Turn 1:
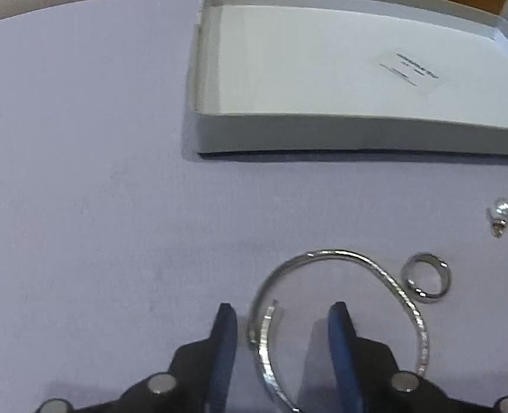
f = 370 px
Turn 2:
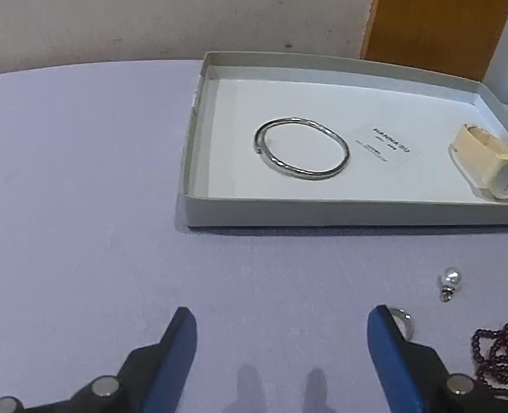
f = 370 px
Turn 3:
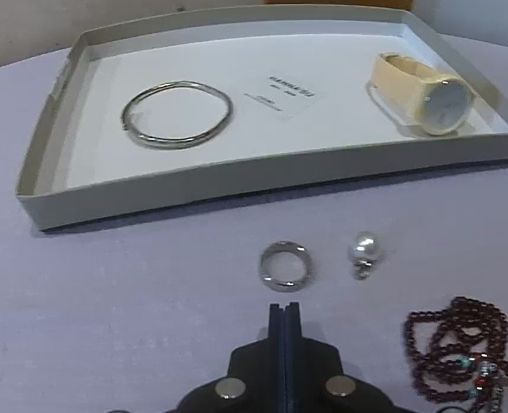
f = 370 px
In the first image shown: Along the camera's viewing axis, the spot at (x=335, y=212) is 6.3 in out.
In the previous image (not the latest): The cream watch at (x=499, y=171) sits 8.8 in from the camera.
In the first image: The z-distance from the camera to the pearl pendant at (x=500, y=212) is 6.1 in.
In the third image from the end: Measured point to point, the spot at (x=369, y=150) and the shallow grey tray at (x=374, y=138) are 0.6 in apart.
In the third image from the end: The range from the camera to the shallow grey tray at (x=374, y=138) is 6.7 in.
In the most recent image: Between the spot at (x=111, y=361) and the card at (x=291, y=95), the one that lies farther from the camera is the card at (x=291, y=95).
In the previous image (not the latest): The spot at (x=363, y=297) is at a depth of 7.3 in.
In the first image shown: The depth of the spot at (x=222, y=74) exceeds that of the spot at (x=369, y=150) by 1.3 in.
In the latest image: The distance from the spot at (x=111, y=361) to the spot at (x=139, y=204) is 2.8 in.
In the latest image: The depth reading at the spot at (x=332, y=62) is 10.5 in.
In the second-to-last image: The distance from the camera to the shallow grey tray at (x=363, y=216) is 8.1 in.
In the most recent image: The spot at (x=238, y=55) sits 10.6 in from the camera.
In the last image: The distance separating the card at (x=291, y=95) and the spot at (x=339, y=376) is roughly 7.5 in.
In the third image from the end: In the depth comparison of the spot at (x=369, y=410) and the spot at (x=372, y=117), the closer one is the spot at (x=369, y=410).
